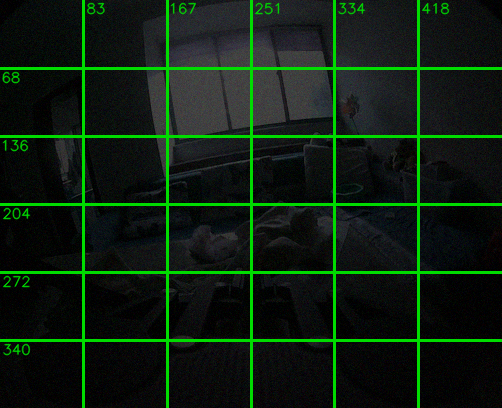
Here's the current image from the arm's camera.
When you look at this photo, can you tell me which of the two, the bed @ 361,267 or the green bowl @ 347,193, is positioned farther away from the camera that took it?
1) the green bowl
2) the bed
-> 1
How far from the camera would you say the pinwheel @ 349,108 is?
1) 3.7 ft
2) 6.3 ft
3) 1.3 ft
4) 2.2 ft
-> 2
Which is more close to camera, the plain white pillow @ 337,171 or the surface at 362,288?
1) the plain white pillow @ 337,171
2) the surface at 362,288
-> 2
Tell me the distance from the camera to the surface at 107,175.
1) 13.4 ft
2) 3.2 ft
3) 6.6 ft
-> 3
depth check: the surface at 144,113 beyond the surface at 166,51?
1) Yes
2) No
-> 2
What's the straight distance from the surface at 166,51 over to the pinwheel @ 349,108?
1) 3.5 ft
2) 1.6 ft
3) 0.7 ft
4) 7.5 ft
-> 4
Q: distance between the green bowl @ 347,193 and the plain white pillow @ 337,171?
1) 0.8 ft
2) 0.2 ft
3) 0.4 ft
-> 1
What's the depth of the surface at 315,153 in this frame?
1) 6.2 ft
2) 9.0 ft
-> 1
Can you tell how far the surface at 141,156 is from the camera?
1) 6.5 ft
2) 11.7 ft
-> 1
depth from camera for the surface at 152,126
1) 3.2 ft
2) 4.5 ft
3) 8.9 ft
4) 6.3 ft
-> 4
